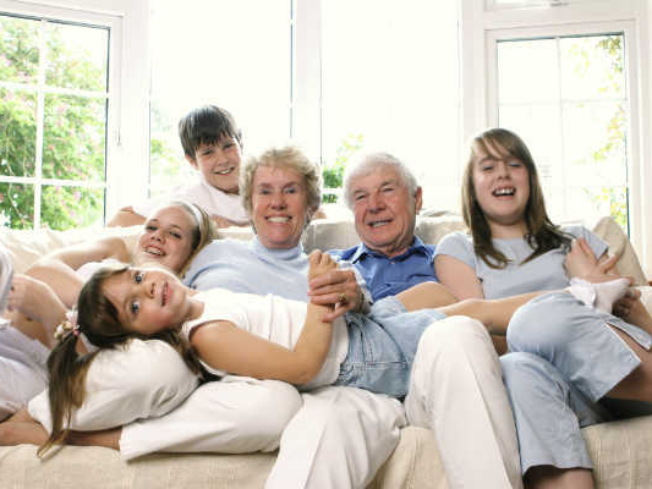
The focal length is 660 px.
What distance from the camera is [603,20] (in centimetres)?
370

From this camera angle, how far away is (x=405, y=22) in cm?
390

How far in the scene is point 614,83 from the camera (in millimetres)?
3743

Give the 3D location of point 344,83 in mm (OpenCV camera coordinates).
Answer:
(107, -940, 3837)

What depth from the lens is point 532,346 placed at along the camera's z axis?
1207mm

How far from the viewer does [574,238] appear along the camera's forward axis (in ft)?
5.82

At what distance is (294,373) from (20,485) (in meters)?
0.50

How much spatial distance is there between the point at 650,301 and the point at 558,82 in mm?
2335

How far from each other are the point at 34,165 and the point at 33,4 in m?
0.83

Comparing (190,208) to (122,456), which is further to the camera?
(190,208)

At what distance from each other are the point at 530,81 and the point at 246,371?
3.12 metres

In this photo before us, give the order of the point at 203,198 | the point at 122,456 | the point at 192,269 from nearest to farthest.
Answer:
the point at 122,456 → the point at 192,269 → the point at 203,198

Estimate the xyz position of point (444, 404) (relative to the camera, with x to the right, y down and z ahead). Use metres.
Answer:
(0.20, 0.27, 1.10)

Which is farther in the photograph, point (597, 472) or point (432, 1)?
point (432, 1)

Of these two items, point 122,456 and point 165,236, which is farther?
point 165,236

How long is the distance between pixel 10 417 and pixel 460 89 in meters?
3.19

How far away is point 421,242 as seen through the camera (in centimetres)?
193

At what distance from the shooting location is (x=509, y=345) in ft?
4.30

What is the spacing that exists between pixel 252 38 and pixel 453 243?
2403mm

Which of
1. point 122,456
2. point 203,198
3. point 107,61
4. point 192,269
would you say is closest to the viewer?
point 122,456

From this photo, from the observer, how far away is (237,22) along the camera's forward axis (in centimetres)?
374

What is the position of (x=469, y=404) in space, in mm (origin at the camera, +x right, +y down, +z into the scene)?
(233, 260, 1075)

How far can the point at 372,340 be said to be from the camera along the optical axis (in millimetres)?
1363
